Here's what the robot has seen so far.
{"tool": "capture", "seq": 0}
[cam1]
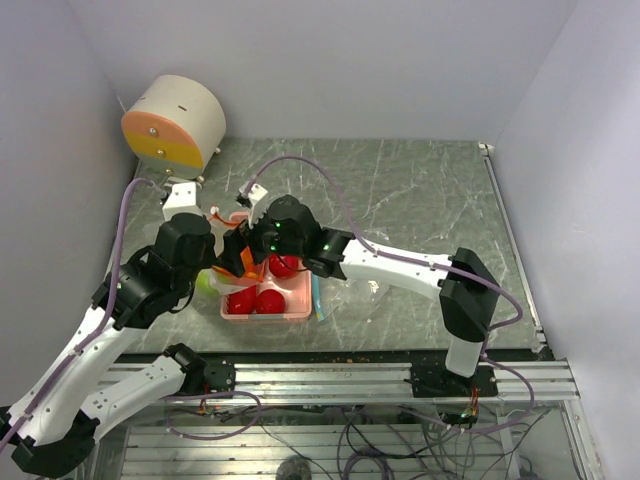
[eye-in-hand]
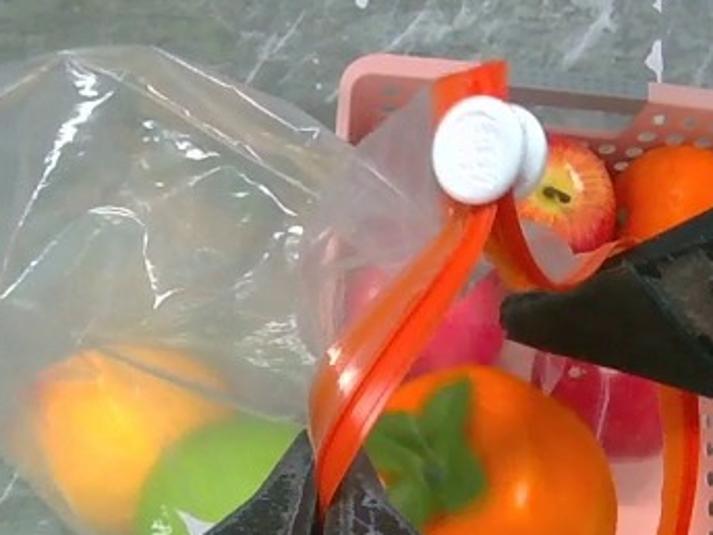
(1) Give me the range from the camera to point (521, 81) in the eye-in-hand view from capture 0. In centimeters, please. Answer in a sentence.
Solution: The camera is 38.6cm from point (521, 81) in the eye-in-hand view from capture 0.
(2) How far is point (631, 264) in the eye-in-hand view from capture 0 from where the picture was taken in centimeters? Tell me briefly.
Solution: Looks like 19.7cm.
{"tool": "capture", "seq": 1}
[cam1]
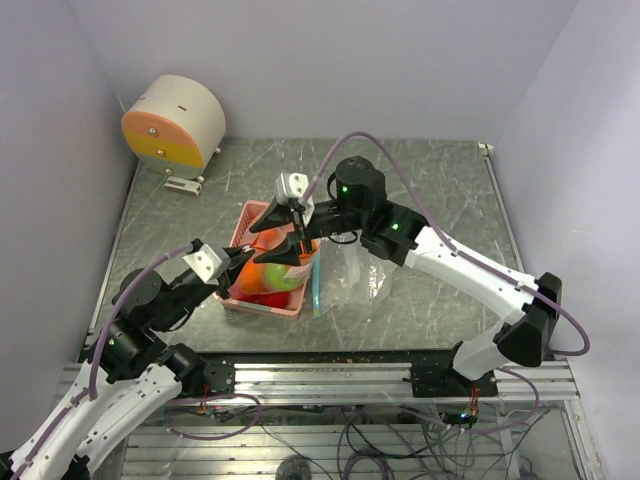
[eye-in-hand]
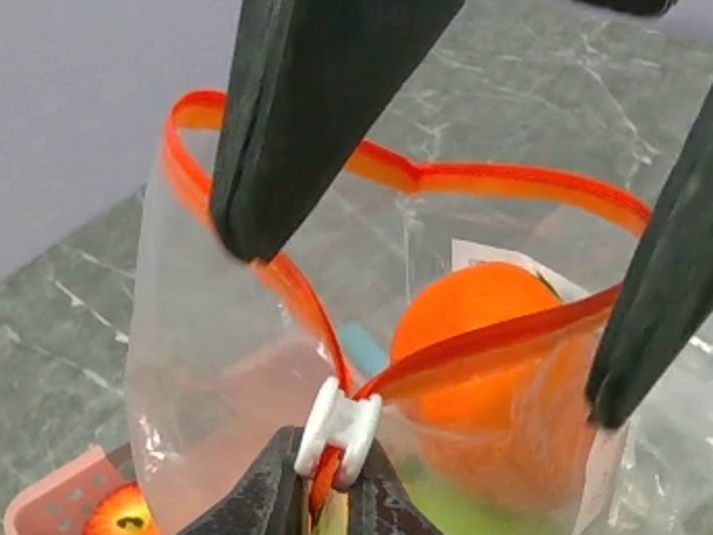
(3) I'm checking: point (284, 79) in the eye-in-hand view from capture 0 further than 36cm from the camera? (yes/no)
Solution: yes
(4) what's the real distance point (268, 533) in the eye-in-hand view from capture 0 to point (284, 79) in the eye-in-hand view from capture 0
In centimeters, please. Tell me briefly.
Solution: Looks like 39.9cm.
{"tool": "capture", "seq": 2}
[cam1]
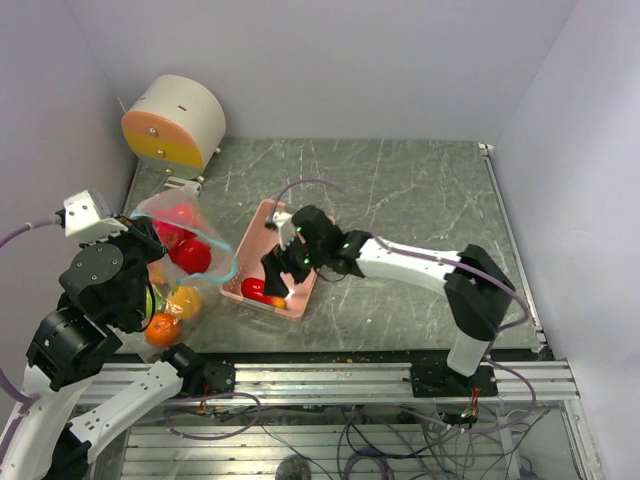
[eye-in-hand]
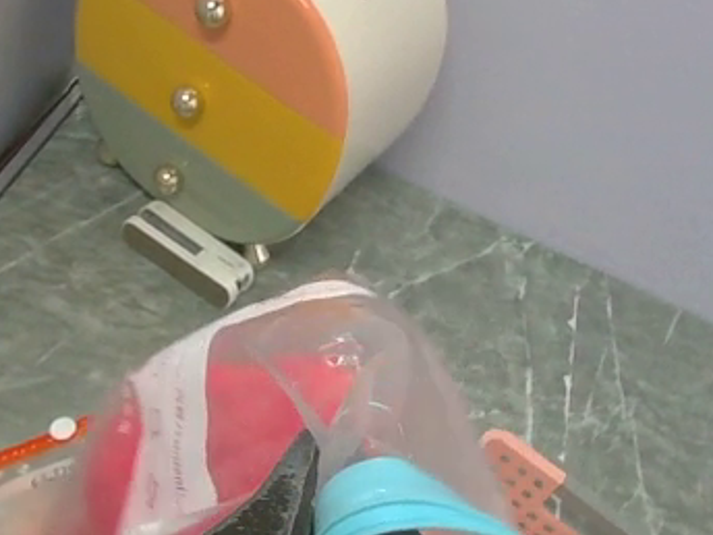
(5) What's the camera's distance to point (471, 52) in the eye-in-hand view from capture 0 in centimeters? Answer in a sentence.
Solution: It's about 48.2cm away.
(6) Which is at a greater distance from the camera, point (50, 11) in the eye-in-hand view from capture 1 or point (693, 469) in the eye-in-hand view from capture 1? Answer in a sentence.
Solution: Point (50, 11) in the eye-in-hand view from capture 1 is deeper.
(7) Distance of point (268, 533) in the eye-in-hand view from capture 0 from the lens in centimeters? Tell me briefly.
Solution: Maybe 9.3cm.
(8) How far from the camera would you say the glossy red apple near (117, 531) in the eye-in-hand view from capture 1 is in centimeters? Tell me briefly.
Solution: Close to 42.4cm.
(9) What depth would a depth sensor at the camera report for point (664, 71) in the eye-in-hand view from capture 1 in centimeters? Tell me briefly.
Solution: About 79.4cm from the camera.
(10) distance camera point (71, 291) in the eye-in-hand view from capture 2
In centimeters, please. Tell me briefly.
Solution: Close to 61.2cm.
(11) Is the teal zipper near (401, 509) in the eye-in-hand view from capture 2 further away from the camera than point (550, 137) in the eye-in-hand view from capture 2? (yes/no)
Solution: no
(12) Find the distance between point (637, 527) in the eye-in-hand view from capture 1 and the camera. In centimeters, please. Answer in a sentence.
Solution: The camera is 44.8cm from point (637, 527) in the eye-in-hand view from capture 1.
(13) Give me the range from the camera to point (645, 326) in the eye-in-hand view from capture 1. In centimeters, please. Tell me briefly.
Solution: Depth: 9.6cm.
